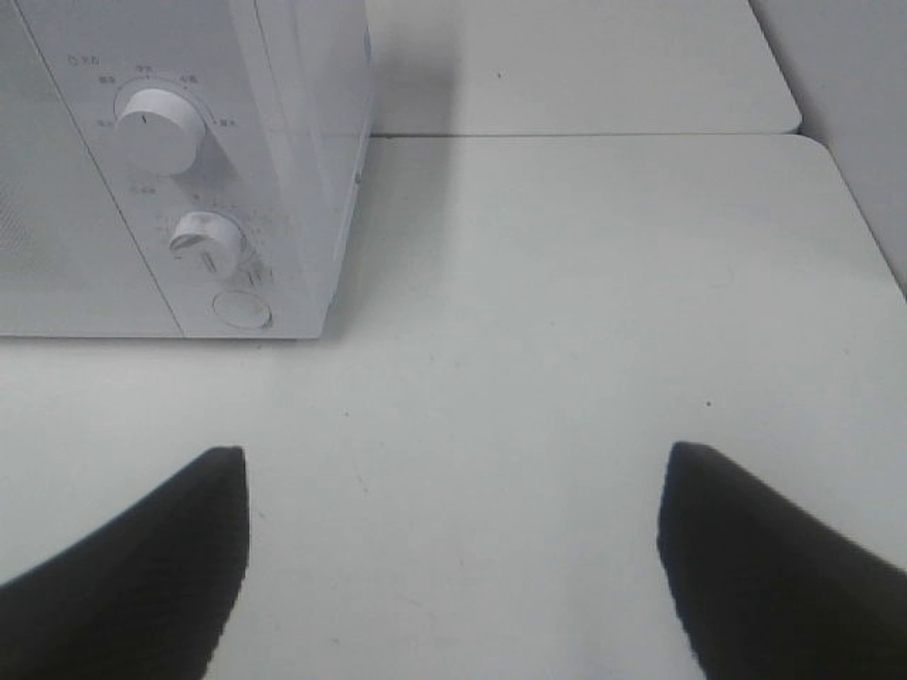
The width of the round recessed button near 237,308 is 4 cm.
